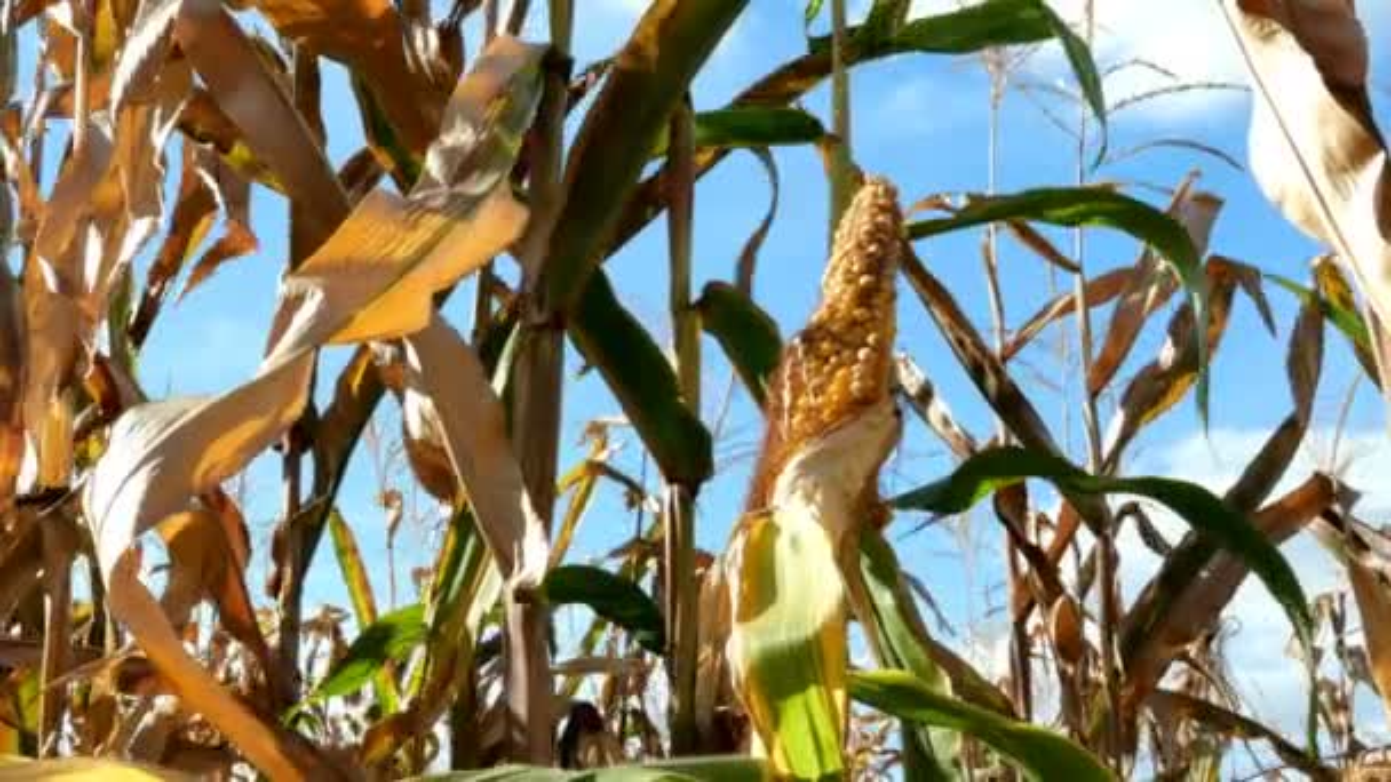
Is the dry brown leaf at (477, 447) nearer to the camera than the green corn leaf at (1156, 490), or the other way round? dry brown leaf
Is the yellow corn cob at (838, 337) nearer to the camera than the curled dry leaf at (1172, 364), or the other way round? yellow corn cob
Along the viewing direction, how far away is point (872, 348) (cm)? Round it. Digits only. 102
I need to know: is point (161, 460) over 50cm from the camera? yes
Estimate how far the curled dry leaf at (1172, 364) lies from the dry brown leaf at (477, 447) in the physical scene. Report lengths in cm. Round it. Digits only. 72
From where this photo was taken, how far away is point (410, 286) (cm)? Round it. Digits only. 102
